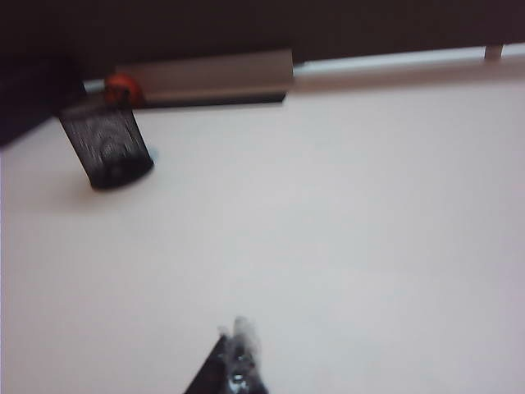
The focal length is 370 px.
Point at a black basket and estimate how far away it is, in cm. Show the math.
Position in the image: (102, 133)
Opposite edges: (78, 155), (137, 127)
Apparent size = √((137 - 78)² + (155 - 127)²) = 65 px
Real size ≈ 7.6 cm
Distance = focal length × real size / apparent size = 370 × 7.6 / 65 = 43.3 cm
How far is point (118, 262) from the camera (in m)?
0.346
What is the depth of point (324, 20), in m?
0.626
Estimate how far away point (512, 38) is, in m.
0.573
